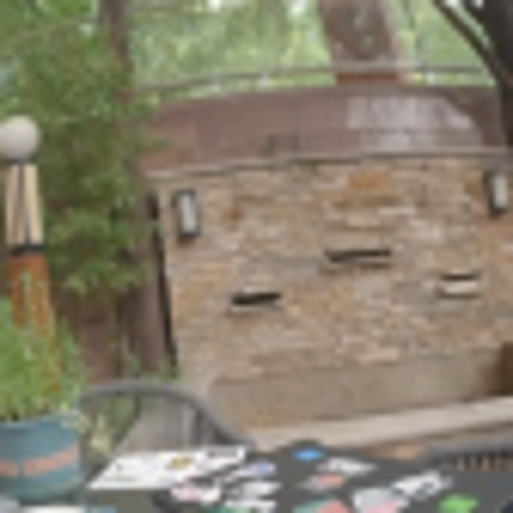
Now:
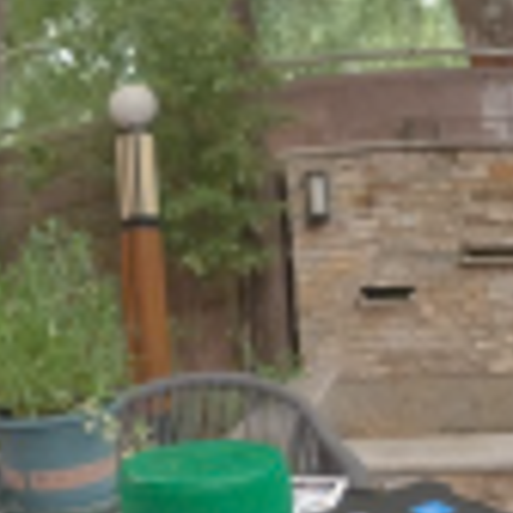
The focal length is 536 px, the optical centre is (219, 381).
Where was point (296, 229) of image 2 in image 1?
[167, 245]
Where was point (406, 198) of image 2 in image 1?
[271, 211]
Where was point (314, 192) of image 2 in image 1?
[184, 210]
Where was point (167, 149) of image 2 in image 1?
[49, 178]
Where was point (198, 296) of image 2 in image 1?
[80, 313]
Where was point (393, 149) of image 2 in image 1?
[258, 166]
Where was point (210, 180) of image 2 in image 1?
[89, 205]
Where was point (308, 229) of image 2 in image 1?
[179, 245]
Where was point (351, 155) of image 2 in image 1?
[218, 174]
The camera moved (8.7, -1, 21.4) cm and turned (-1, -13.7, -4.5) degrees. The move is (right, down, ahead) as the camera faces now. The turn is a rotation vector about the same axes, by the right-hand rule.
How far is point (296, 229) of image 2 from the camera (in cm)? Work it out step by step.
In image 1: (167, 245)
Lens distortion: too large to triangulate
Estimated depth ≈ 317.1 cm
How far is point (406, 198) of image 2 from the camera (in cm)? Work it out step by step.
In image 1: (271, 211)
Lens distortion: too large to triangulate
Estimated depth ≈ 297.0 cm
